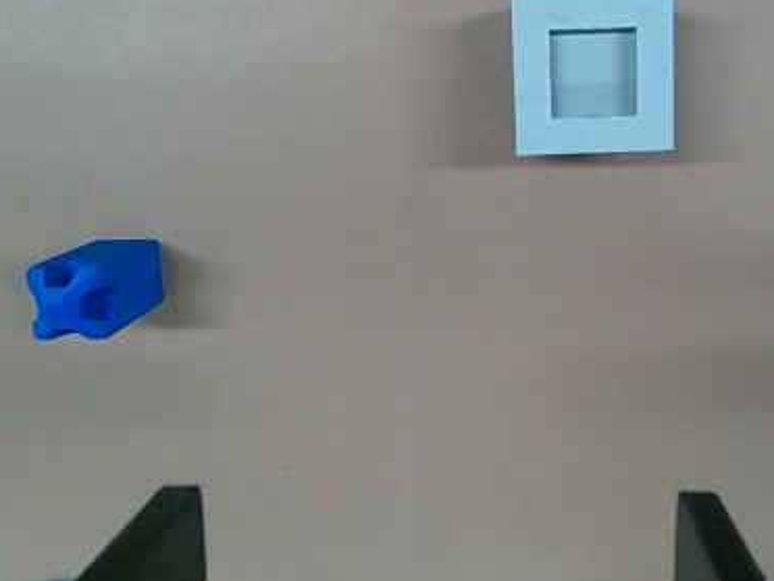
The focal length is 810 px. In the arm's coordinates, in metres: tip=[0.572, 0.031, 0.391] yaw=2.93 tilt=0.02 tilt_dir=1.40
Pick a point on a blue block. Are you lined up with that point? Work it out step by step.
Blue block: pixel (90, 290)
Going straight down, the gripper lands at: (492, 205)
Offset right in the picture ≈ -0.236 m
Offset up in the picture ≈ -0.032 m
Picture right, in the arm's axes = (cos(yaw), sin(yaw)) = (cos(2.93), sin(2.93)) = (-0.978, 0.210)
Picture up, in the arm's axes = (-sin(yaw), cos(yaw)) = (-0.210, -0.978)
Move = offset right × picture right + offset up × picture up = -0.236 × (-0.978, 0.210) + (-0.032) × (-0.210, -0.978) = (0.238, -0.018) m
Goal = tip + move = (0.572, 0.031) + (0.238, -0.018) = (0.810, 0.013) m
Length of the move = √(0.238² + (-0.018)²) = 0.239 m
Lined up (within 0.02 m)? 0.239 ≥ 0.02, so no
